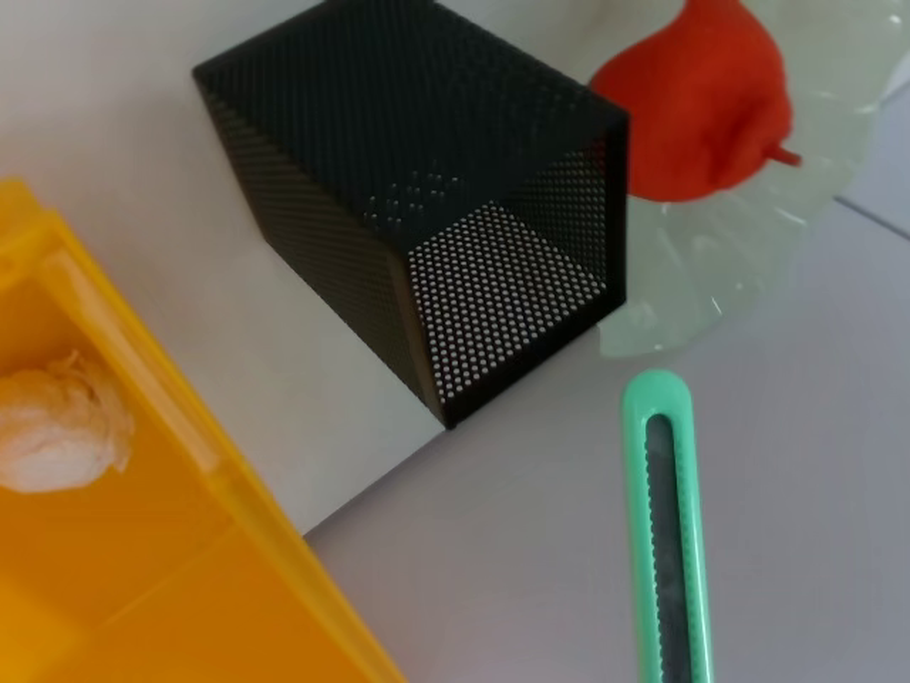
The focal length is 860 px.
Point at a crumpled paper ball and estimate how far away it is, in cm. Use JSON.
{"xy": [57, 421], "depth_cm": 25.4}
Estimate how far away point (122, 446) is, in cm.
27.0
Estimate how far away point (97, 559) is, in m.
0.339
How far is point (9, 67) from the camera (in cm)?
22.4
